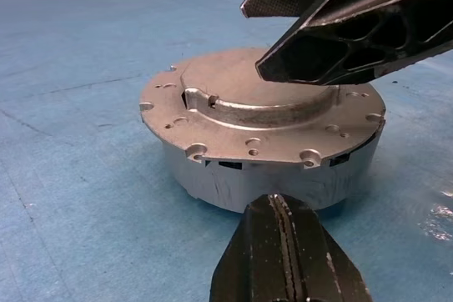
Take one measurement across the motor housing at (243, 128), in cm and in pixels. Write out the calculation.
Actual span ≈ 9.4 cm
Endpoints: (141, 93), (366, 170)
Span in pixels = √((366 − 141)² + (170 − 93)²) = 238 px
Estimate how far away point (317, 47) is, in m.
0.092
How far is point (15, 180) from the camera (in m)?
0.145
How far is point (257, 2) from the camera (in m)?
0.144
